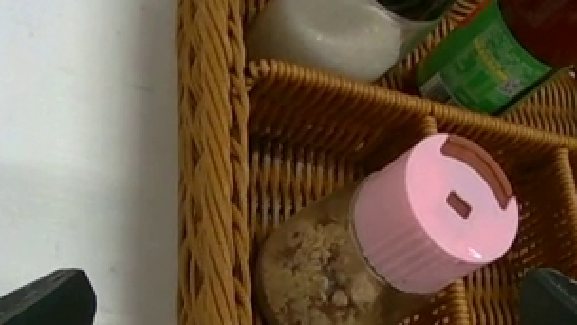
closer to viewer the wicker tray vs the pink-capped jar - The pink-capped jar
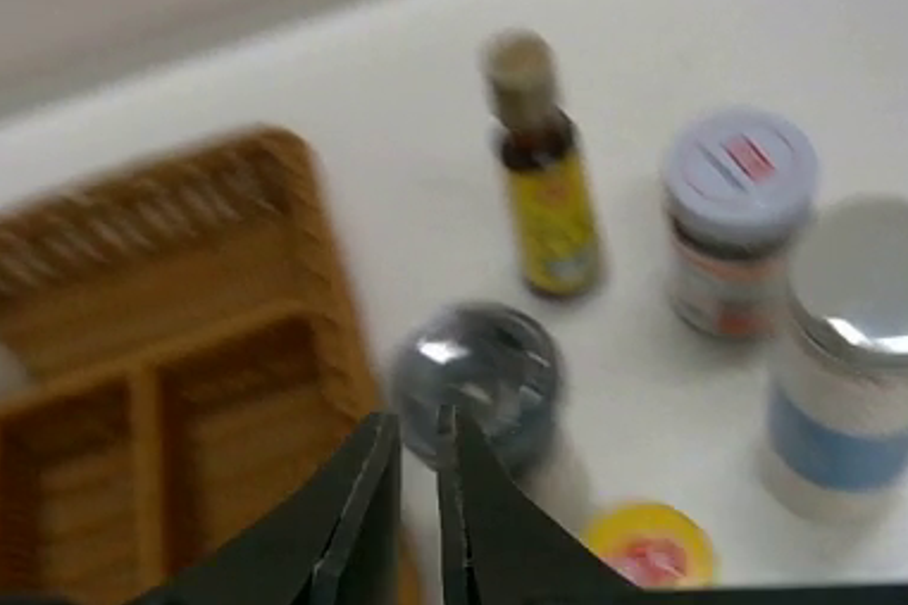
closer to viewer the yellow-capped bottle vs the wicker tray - The yellow-capped bottle
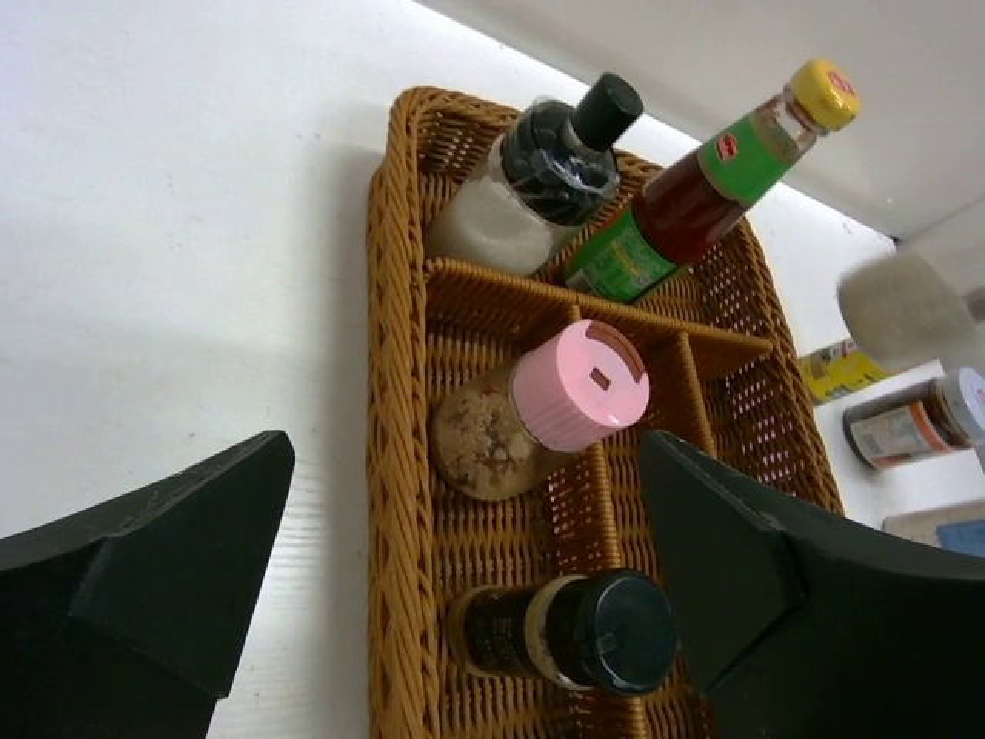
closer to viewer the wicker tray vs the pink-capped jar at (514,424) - The pink-capped jar
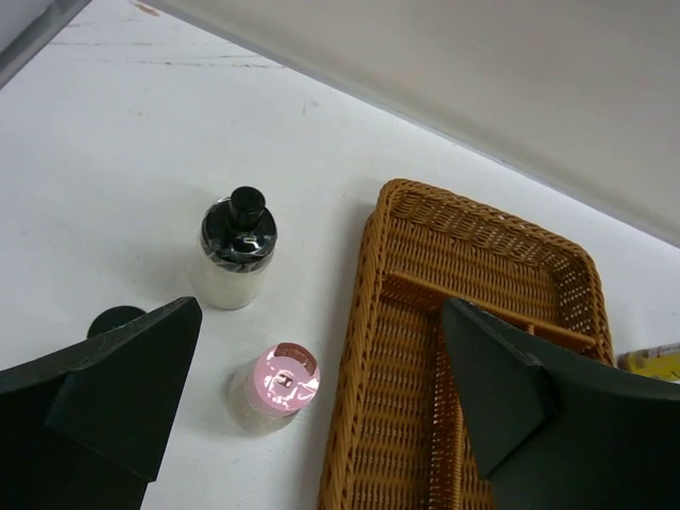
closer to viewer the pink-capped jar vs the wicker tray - The pink-capped jar
